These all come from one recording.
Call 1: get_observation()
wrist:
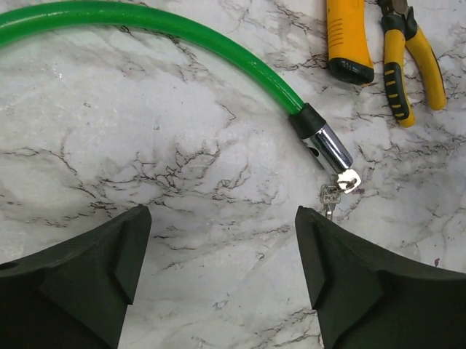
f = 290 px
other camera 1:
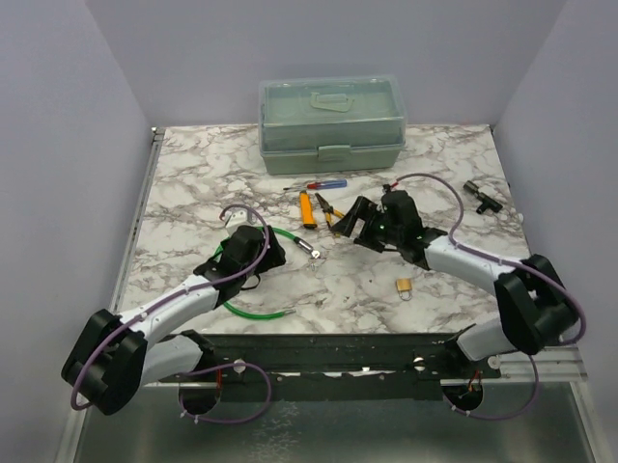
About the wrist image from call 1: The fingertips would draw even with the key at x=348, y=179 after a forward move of 66 mm.
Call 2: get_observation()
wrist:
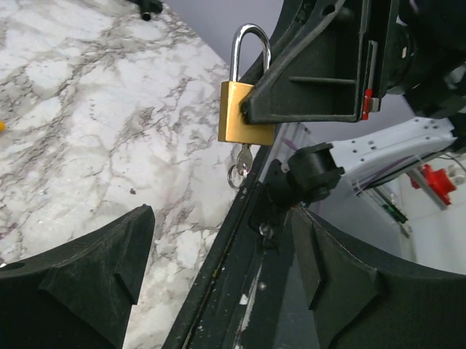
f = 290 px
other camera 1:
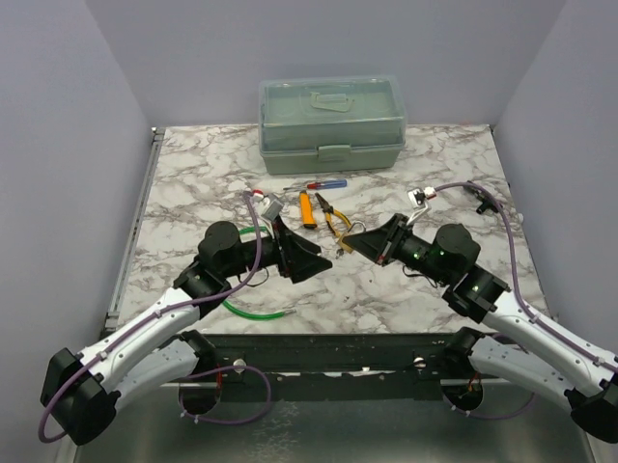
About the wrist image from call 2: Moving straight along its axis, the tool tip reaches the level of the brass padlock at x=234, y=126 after 33 mm.
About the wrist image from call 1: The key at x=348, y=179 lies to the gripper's right.
